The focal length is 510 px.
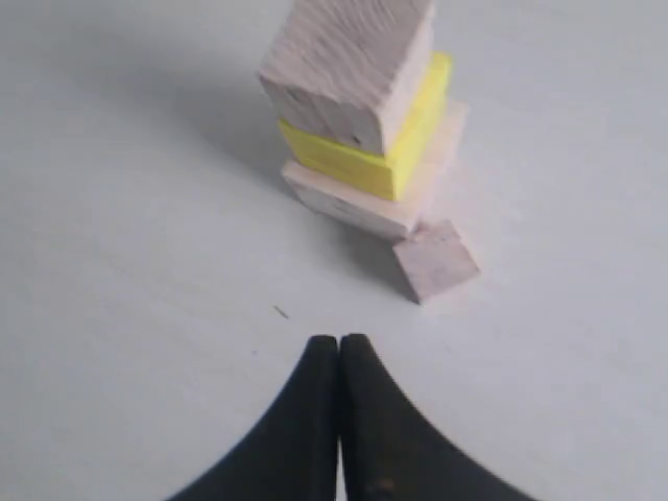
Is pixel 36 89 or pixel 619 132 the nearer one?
pixel 619 132

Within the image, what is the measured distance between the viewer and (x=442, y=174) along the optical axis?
0.335m

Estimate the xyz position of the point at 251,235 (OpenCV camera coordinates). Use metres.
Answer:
(-0.060, 0.004, 0.375)

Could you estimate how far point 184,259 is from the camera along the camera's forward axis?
1.246 ft

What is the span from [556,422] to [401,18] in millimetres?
259

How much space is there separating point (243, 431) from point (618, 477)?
23.1 centimetres

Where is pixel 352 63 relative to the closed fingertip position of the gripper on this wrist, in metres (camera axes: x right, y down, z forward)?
(0.005, -0.093, 0.064)

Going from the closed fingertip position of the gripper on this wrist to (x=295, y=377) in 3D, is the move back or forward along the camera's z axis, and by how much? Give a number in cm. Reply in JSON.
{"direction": "back", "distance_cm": 2.5}

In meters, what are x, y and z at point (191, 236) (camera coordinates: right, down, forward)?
(-0.105, 0.005, 0.383)

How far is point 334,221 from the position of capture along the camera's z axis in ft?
1.205

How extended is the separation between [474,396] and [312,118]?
214 mm

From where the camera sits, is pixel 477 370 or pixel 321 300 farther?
pixel 321 300

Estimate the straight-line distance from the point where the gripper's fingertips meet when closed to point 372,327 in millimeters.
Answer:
230

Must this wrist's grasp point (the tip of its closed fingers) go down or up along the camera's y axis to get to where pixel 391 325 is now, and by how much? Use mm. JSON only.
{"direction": "down", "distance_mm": 30}

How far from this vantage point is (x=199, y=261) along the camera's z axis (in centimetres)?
37.7

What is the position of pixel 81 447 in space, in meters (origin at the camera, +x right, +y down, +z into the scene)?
(-0.174, 0.151, 0.362)

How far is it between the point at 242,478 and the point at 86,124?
418 millimetres

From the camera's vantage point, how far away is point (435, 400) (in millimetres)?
330

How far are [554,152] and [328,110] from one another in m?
0.219

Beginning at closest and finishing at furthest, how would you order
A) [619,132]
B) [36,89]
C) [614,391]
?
1. [614,391]
2. [619,132]
3. [36,89]

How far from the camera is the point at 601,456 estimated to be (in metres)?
0.308

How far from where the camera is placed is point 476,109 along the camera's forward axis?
368 mm

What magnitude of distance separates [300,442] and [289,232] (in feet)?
0.982

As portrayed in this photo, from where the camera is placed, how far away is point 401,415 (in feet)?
0.268

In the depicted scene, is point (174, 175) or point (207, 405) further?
point (174, 175)

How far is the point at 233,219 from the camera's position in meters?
0.380

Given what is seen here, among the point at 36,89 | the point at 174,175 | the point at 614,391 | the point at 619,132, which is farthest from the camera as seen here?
the point at 36,89
